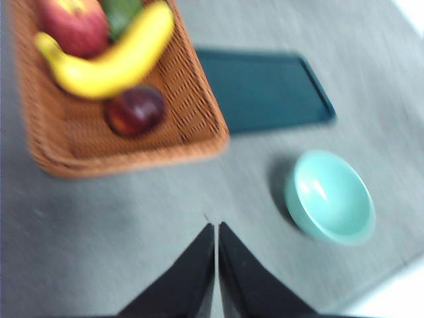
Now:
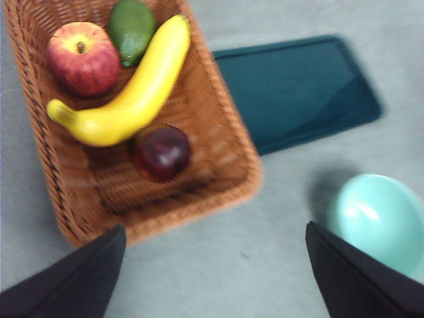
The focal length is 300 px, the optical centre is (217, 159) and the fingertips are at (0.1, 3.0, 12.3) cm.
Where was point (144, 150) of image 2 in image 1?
[122, 100]
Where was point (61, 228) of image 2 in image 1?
[32, 150]
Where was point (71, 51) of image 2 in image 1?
[65, 9]
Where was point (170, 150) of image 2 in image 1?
[146, 104]
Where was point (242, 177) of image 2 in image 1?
[209, 135]
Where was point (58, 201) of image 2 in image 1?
[33, 126]
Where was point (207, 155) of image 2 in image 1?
[178, 122]
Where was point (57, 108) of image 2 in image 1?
[48, 42]
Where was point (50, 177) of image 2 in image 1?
[28, 104]
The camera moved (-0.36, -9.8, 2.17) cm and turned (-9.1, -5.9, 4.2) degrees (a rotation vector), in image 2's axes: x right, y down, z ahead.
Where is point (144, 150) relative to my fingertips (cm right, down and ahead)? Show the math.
In image 1: (122, 100)
Lens distortion: small
Without the rotation = (122, 100) rotated by (9.1, 5.9, -4.2) degrees = (146, 57)
Parallax in y = 57 - 150 = -93 px
Pixels from centre = 57 - 159 = -102 px
Depth = (focal length * move down - pixels from centre * move ahead) / parallax = (300 * (-9.8) - (-102) * 2.17) / (-93) = (-2940 - (-221.34)) / (-93) = -2718.66 / (-93) = 29.2 cm
Right of the camera = (x - centre x) * depth / focal length = (144 - 217) * 29.2 / 300 = -7.1 cm
Down from the camera = (y - centre y) * depth / focal length = (150 - 159) * 29.2 / 300 = -0.9 cm
Offset = (right, down, depth) - fingertips = (-7.1, -0.9, 29.2) - (0.1, 3.0, 12.3) = (-7.2, -3.9, 16.9) cm
Between the fingers? no
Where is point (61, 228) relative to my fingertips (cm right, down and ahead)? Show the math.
In image 1: (32, 150)
Lens distortion: small
Without the rotation = (32, 150) rotated by (9.1, 5.9, -4.2) degrees = (68, 116)
Parallax in y = 116 - 228 = -112 px
Pixels from centre = 116 - 159 = -43 px
Depth = (focal length * move down - pixels from centre * move ahead) / parallax = (300 * (-9.8) - (-43) * 2.17) / (-112) = (-2940 - (-93.31)) / (-112) = -2846.69 / (-112) = 25.4 cm
Right of the camera = (x - centre x) * depth / focal length = (61 - 217) * 25.4 / 300 = -13.2 cm
Down from the camera = (y - centre y) * depth / focal length = (228 - 159) * 25.4 / 300 = 5.8 cm
Offset = (right, down, depth) - fingertips = (-13.2, 5.8, 25.4) - (0.1, 3.0, 12.3) = (-13.3, 2.8, 13.1) cm
Between the fingers? no
